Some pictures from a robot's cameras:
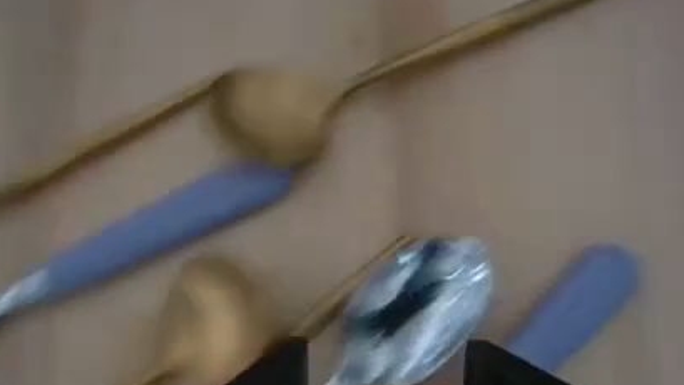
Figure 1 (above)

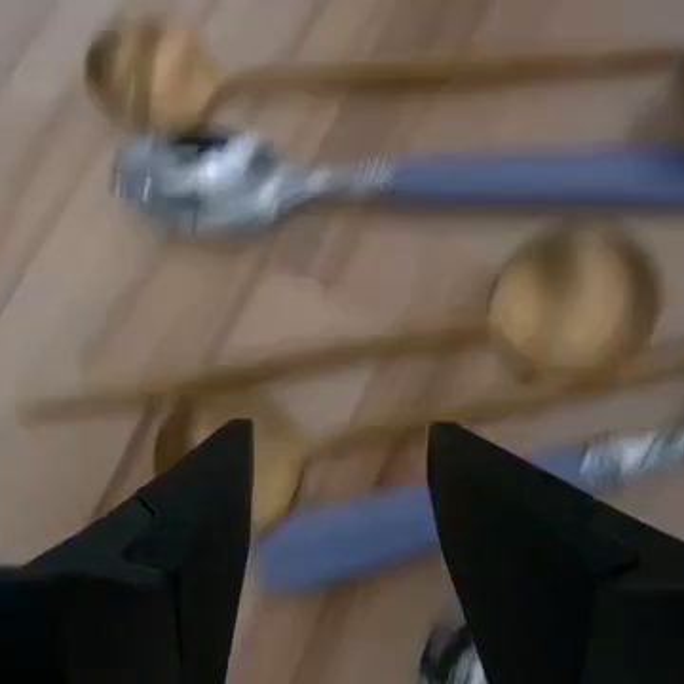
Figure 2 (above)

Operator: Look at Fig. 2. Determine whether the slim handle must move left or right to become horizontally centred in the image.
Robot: left
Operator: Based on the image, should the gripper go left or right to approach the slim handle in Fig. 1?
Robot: left
